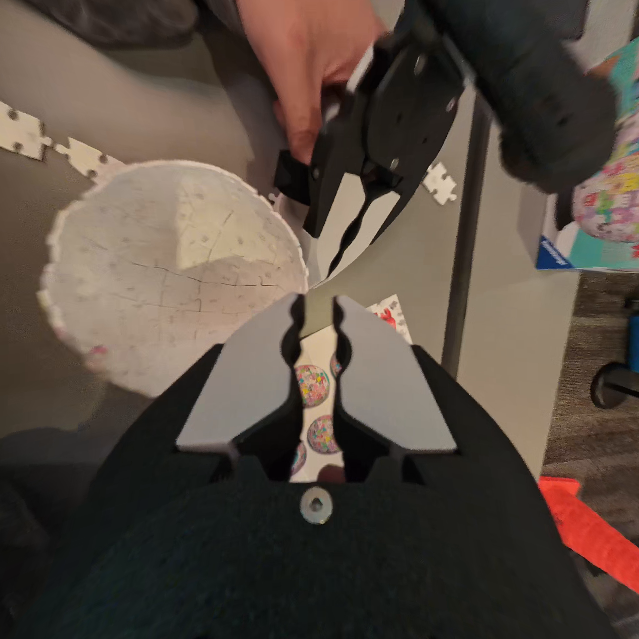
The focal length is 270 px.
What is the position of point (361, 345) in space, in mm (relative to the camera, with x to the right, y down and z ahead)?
(15, 9, 94)

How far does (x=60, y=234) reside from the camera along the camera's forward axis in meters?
0.118

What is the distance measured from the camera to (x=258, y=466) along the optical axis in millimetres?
58

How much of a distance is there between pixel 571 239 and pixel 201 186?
34.4 cm

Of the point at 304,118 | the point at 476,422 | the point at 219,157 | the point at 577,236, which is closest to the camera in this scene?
the point at 476,422

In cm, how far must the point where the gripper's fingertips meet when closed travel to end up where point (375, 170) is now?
10.4

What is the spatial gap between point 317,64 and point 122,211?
0.129 m

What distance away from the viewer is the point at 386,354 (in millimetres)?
90

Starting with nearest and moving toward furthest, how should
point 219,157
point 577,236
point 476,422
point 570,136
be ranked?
point 476,422, point 570,136, point 219,157, point 577,236

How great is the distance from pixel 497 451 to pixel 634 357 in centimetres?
194.9

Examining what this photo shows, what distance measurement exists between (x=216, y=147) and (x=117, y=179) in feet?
0.366

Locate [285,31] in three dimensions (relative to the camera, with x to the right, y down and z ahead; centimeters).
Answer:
(-1.7, -14.4, 13.4)

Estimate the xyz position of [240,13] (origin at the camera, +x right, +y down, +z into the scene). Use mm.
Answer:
(-42, -164, 144)

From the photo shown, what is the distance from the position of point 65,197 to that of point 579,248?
44.6cm

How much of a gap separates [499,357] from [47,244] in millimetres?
439

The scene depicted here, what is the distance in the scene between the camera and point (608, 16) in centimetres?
27.4

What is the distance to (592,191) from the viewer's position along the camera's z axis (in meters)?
0.255

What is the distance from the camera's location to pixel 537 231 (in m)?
0.299

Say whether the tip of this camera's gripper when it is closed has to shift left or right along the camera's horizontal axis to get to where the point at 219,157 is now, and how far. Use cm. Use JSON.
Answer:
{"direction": "left", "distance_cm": 7.8}

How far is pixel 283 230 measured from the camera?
0.533 ft

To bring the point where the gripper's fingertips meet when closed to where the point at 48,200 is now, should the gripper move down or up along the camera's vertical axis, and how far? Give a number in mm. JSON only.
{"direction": "up", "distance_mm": 75}

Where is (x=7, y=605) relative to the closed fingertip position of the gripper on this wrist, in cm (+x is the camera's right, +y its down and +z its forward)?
(-26.3, 25.1, 8.3)

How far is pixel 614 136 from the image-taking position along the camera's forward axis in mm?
92

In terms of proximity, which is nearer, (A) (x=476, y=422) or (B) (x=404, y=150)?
(A) (x=476, y=422)

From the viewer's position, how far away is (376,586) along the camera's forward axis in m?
0.040

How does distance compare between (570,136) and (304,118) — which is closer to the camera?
(570,136)

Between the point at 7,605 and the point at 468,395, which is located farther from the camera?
the point at 7,605
